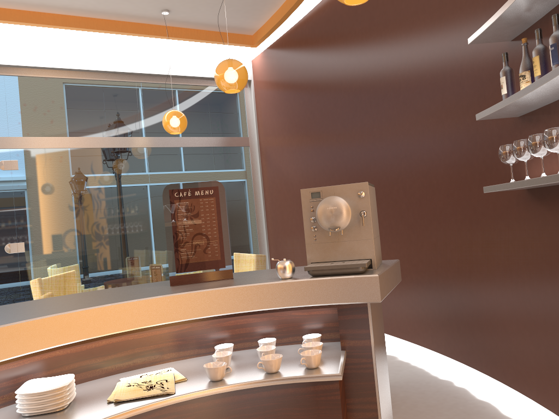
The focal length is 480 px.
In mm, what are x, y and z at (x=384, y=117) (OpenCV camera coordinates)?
(994, -870, 4579)

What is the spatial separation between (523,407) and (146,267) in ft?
15.8

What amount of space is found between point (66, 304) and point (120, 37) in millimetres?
5385

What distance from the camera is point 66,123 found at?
6157 millimetres

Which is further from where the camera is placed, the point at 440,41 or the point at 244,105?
the point at 244,105

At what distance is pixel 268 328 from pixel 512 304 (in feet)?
6.17

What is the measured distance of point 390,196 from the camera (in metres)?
4.59

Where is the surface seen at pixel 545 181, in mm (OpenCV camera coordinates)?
(1170, -121, 2133)

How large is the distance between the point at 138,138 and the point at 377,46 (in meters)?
3.50

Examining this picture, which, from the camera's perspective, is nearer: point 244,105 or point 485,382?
point 485,382

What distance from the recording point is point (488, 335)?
3.36m

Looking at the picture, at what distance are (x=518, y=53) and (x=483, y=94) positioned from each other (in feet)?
1.45

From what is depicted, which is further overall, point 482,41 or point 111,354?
point 482,41

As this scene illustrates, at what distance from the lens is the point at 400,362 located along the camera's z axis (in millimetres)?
4220

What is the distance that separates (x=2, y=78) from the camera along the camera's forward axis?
586 centimetres

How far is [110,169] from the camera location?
6373 mm

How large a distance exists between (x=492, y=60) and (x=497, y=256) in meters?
1.25

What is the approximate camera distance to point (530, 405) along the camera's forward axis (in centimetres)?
309

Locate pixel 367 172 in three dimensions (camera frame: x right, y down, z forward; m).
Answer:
(0.90, -0.38, 4.94)

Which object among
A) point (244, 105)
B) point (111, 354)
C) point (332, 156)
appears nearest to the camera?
point (111, 354)

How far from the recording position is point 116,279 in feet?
20.7

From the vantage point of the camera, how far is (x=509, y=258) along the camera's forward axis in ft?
9.98

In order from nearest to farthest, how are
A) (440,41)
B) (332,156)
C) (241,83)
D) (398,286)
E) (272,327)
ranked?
1. (272,327)
2. (440,41)
3. (241,83)
4. (398,286)
5. (332,156)
